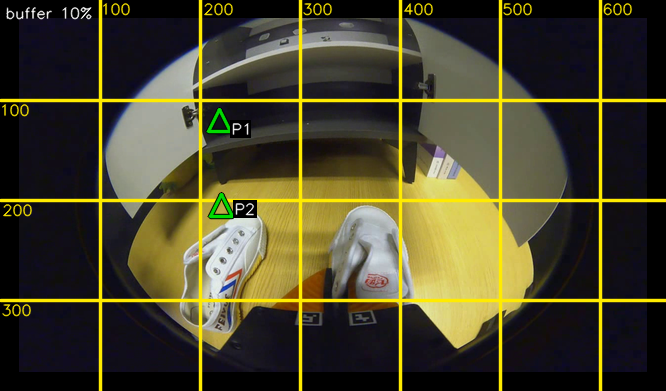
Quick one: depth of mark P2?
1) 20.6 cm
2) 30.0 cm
2
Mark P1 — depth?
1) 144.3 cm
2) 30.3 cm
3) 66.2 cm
2
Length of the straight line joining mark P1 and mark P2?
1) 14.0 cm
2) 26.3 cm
2
